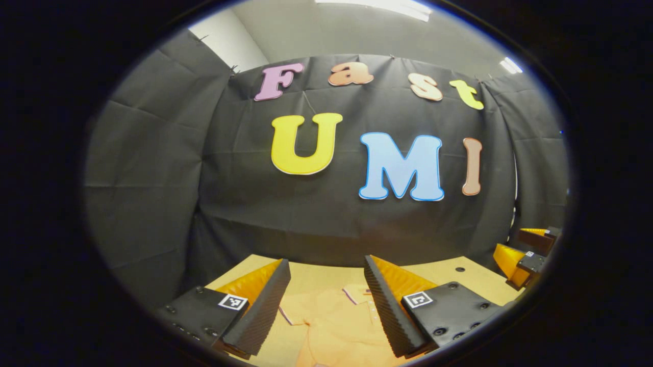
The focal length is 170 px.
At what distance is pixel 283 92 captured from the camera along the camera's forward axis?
33.75 inches

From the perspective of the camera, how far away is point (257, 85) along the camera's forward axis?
90.4 cm

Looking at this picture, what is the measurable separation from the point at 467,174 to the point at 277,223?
1.03 metres

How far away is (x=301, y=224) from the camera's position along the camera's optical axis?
0.72 metres

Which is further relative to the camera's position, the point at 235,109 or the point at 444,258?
the point at 235,109

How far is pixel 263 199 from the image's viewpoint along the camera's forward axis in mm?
757

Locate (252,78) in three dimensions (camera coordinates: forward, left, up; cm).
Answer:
(91.1, 58.4, 98.1)

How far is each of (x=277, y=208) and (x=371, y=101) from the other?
779 mm

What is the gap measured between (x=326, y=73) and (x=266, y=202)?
3.271 feet

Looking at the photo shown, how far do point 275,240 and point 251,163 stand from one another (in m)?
0.47

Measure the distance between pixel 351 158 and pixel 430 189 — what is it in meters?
0.41

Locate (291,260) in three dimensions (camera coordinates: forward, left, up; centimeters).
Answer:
(71.7, 17.5, -40.3)

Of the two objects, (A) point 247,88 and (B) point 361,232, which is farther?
(A) point 247,88

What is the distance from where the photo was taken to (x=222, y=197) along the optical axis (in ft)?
2.60

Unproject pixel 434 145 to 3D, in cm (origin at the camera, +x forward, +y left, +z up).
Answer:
(65.7, -53.7, 24.3)

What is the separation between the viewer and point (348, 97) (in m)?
0.78

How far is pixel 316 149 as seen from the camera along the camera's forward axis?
77.4 cm

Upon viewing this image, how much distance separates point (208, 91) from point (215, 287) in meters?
1.44

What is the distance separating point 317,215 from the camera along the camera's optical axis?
0.72 meters

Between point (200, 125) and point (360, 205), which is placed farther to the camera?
point (200, 125)

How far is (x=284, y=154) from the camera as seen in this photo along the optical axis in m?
0.79
